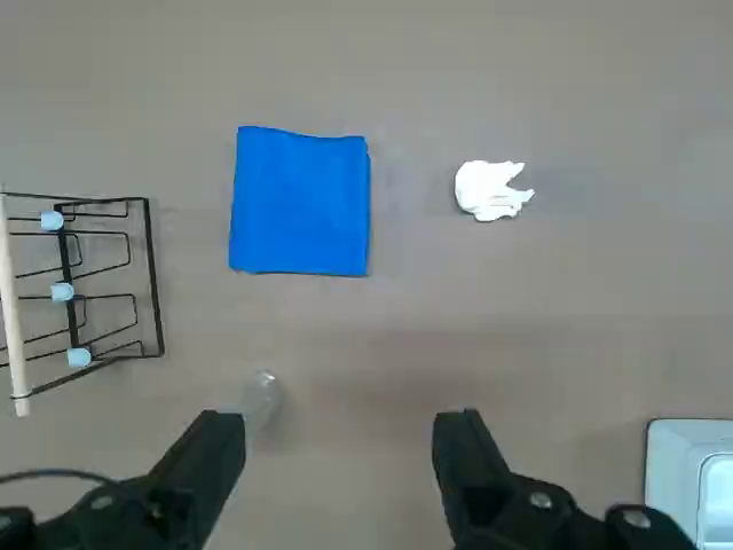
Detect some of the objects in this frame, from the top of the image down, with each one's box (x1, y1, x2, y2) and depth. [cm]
- blue folded cloth: [229, 126, 370, 276]; 58.4 cm
- crumpled white tissue: [455, 160, 535, 222]; 58.8 cm
- black wire rack: [2, 192, 165, 396]; 62.7 cm

